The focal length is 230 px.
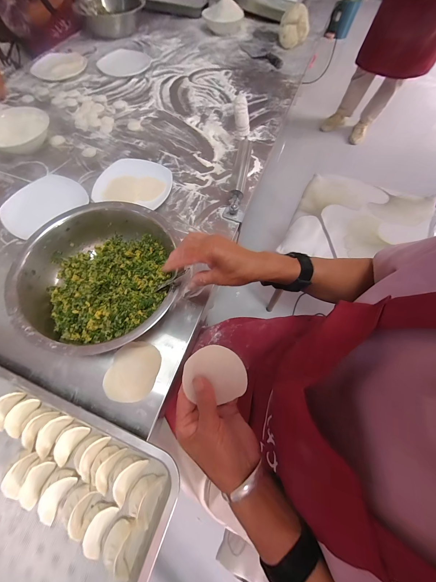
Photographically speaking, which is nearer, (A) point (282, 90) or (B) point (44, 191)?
(B) point (44, 191)

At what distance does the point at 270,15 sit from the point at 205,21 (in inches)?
15.23

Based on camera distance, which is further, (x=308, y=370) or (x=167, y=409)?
(x=167, y=409)

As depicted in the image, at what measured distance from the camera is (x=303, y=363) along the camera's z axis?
262mm

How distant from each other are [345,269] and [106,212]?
0.436 metres

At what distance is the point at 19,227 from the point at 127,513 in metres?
0.570

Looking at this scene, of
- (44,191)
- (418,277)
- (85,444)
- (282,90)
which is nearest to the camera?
(418,277)

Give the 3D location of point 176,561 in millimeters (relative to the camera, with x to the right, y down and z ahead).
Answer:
(-135, 855, 771)

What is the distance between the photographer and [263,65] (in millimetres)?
891

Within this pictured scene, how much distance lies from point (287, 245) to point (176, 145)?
440 millimetres

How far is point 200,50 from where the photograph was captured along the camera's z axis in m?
0.967

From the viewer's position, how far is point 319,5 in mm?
1223

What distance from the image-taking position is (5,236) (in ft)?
1.642

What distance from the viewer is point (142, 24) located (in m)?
1.074

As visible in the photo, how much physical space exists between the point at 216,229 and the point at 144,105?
0.591m

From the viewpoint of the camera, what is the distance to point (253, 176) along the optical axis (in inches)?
24.05

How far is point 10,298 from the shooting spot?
36.3cm

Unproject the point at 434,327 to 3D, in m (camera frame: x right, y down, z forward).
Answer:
(0.159, 0.026, 0.179)

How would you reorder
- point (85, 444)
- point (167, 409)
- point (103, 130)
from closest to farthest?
point (85, 444), point (167, 409), point (103, 130)

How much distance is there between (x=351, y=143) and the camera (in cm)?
174.7

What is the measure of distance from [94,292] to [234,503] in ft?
1.153

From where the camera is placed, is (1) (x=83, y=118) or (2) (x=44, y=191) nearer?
(2) (x=44, y=191)

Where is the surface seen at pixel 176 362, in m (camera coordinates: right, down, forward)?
(-0.074, 0.123, 0.408)
